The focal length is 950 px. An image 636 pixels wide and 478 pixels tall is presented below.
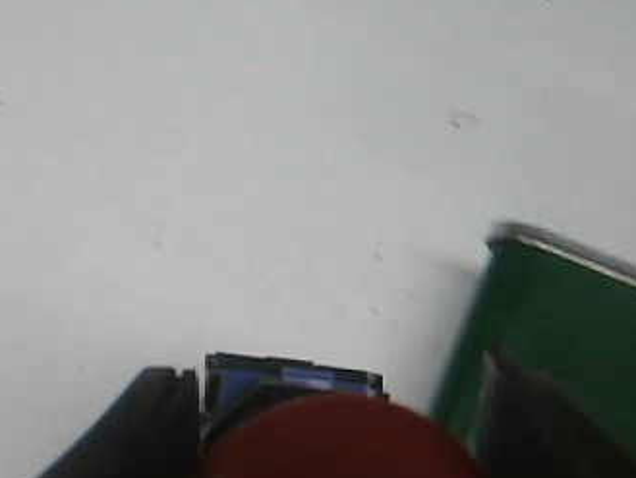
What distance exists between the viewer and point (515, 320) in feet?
0.752

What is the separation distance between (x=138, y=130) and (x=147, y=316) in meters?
0.060

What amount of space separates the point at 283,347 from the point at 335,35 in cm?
10.6

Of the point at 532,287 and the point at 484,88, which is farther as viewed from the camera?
the point at 484,88

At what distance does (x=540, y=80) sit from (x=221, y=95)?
10.7cm

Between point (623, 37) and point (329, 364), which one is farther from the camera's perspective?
point (623, 37)

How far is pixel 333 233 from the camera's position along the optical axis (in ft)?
0.989

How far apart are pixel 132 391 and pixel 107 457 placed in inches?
0.72

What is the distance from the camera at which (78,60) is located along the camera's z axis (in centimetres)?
31.0

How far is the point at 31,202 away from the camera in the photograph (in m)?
0.298

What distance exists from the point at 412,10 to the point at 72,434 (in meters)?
0.175

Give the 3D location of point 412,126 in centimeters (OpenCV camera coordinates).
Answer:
(3.1, -3.7, 31.1)

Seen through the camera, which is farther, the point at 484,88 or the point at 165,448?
the point at 484,88

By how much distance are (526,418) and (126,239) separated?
20.7 cm

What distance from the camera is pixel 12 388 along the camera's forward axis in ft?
0.937

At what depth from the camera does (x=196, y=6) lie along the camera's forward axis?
12.47 inches

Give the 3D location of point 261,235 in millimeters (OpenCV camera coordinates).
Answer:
(-18, -1, 300)

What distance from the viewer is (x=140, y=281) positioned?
0.968ft

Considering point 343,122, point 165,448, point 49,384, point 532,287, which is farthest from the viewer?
point 343,122

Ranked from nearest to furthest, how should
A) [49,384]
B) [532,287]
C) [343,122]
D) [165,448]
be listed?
[165,448] → [532,287] → [49,384] → [343,122]

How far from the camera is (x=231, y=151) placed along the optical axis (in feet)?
1.004

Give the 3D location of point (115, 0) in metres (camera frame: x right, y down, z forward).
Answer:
(-0.067, -0.079, 0.316)

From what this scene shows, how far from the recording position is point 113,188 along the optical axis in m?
0.301
